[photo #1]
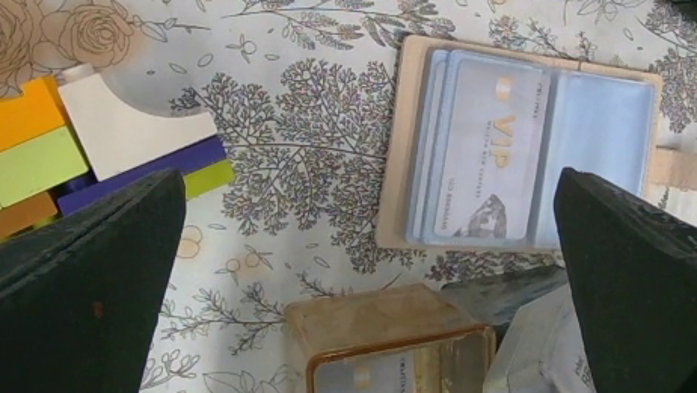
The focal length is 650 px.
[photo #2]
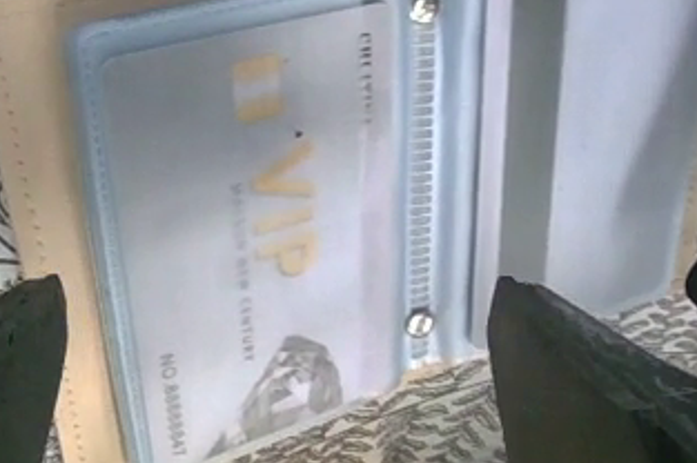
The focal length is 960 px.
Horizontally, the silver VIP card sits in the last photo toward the left.
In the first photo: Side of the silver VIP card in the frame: right.
